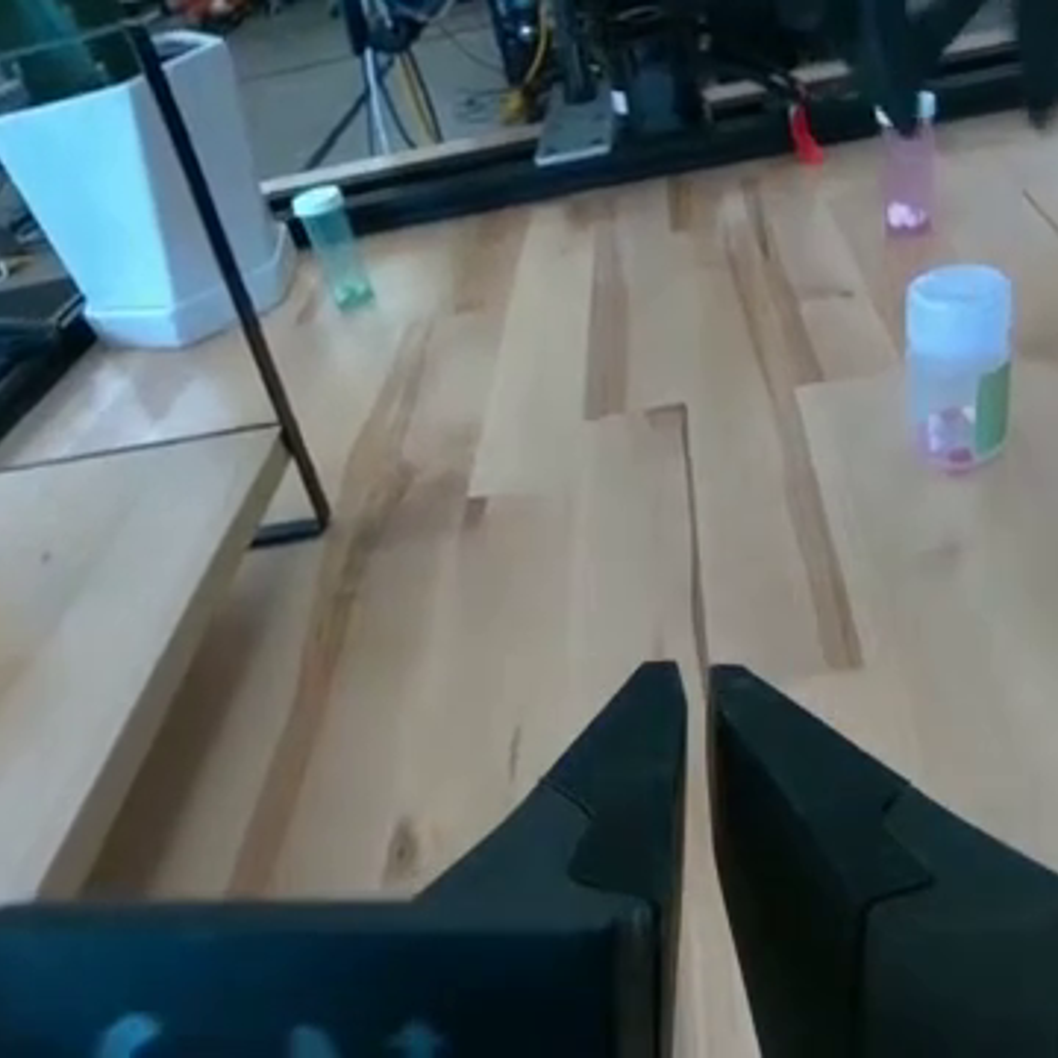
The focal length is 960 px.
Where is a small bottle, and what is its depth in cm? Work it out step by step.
Location: (962, 292)
Endpoints: (958, 265), (958, 471)
Size in the image = 471 - 265 = 206 px
True size ≈ 6.8 cm
Distance = focal length * true size / size in the image = 960 * 6.8 / 206 = 31.7 cm
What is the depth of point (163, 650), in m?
0.26
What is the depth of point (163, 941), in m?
0.04
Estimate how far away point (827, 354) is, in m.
0.40
